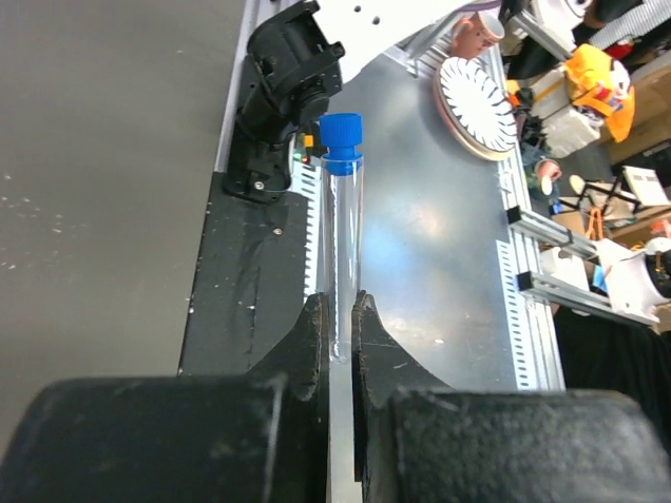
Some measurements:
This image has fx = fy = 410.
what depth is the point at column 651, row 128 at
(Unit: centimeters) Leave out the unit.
346
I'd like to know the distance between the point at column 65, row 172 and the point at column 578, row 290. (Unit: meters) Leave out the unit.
0.79
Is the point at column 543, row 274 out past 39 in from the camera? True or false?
False.
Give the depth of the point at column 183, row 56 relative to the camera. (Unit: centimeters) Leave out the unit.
46
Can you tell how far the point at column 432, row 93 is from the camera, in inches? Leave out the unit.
29
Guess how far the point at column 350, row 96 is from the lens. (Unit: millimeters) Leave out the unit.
603
